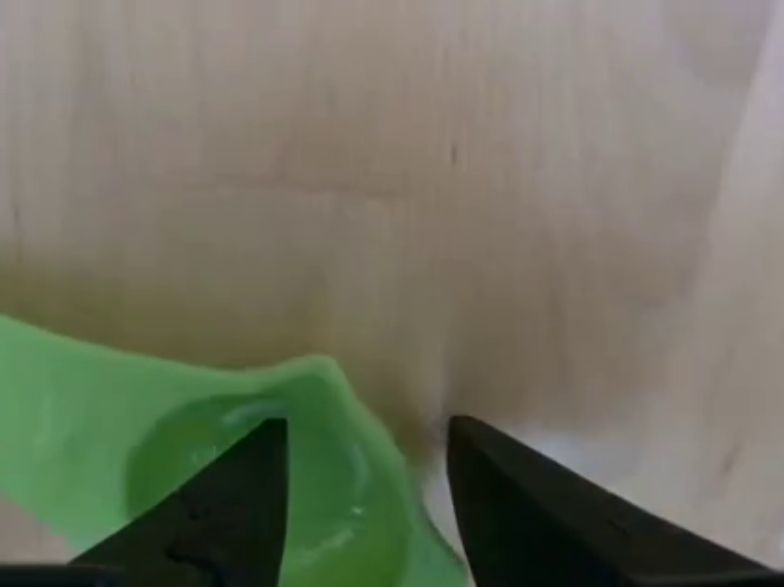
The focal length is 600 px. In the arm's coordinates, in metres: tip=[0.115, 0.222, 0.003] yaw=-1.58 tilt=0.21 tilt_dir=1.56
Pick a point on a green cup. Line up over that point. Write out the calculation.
Green cup: pixel (348, 526)
Where the gripper would land: (366, 440)
Offset right in the picture: about -0.003 m
Offset up in the picture: about -0.019 m
Picture right, in the arm's axes = (cos(yaw), sin(yaw)) = (cos(-1.58), sin(-1.58)) = (-0.009, -1.000)
Picture up, in the arm's axes = (-sin(yaw), cos(yaw)) = (1.000, -0.009)
Move = offset right * picture right + offset up * picture up = -0.003 * (-0.009, -1.000) + (-0.019) * (1.000, -0.009) = (-0.019, 0.003) m
Goal = tip + move = (0.115, 0.222) + (-0.019, 0.003) = (0.096, 0.225) m
Distance to move = sqrt((-0.019)^2 + 0.003^2) = 0.019 m
Already lined up (within 0.02 m)? 0.019 < 0.02, so yes
